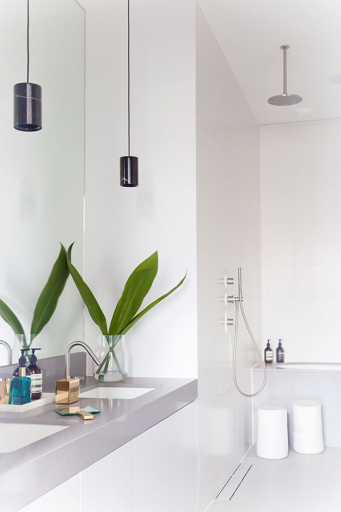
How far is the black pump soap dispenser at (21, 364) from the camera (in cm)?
163.4
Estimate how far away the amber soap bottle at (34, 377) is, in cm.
168.9
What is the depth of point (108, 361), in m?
2.086
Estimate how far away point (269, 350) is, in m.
3.941
